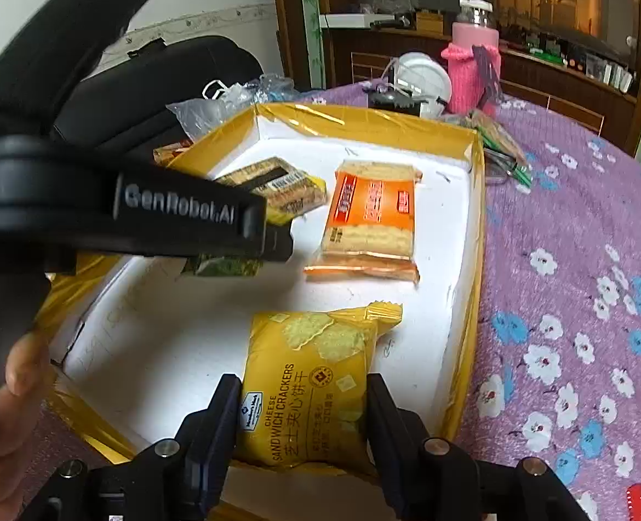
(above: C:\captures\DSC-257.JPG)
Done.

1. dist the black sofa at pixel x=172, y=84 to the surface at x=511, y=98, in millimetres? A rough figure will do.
1069mm
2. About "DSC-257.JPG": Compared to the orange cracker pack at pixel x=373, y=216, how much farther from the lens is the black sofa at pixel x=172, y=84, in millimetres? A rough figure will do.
800mm
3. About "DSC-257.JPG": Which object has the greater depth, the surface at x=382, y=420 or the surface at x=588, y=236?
the surface at x=588, y=236
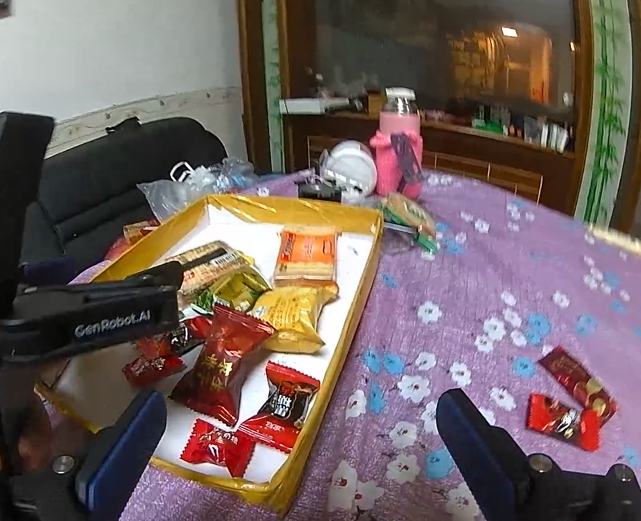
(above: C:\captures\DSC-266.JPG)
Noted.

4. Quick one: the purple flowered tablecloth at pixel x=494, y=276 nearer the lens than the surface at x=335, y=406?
nope
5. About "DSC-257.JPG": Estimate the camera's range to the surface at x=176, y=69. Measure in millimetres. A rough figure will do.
1020mm
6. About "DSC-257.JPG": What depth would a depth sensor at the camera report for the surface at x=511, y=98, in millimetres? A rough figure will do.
494mm
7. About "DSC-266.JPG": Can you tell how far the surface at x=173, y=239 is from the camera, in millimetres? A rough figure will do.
371mm
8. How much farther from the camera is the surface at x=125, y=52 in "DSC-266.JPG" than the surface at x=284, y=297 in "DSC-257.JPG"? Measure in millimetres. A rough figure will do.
926mm
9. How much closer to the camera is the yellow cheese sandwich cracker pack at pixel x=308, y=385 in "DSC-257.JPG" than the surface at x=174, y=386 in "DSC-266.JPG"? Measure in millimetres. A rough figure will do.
109mm
